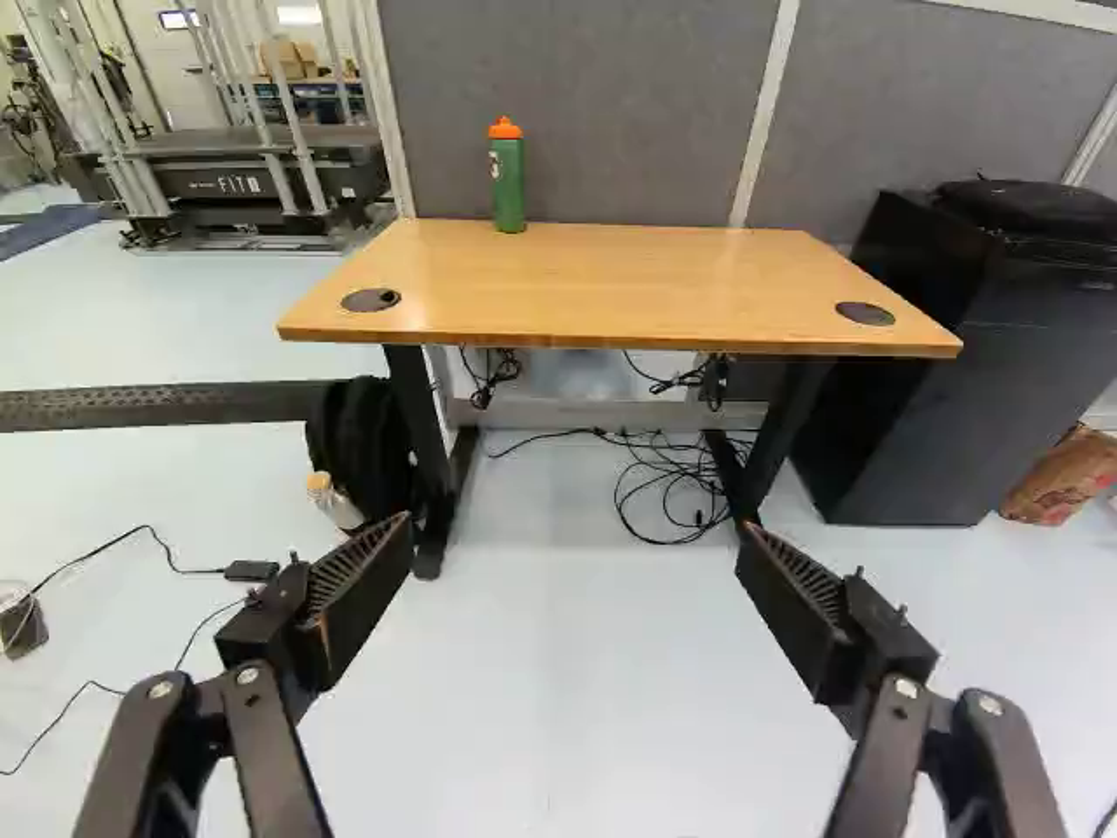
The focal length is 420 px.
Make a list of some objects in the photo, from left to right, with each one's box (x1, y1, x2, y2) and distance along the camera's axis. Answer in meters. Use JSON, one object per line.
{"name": "black treadmill", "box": [66, 124, 389, 243], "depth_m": 2.623}
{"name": "black power adapter", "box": [223, 560, 279, 583], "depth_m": 1.054}
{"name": "cardboard box", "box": [258, 35, 318, 80], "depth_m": 4.960}
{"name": "black bag", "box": [305, 375, 424, 522], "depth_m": 0.942}
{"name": "clear plastic bottle", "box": [307, 471, 365, 531], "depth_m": 1.027}
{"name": "black cable", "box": [459, 346, 522, 410], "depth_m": 1.354}
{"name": "black cable", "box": [485, 428, 752, 546], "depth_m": 1.402}
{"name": "green bottle", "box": [489, 115, 525, 232], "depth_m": 0.867}
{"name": "black treadmill", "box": [792, 182, 1117, 525], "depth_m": 0.779}

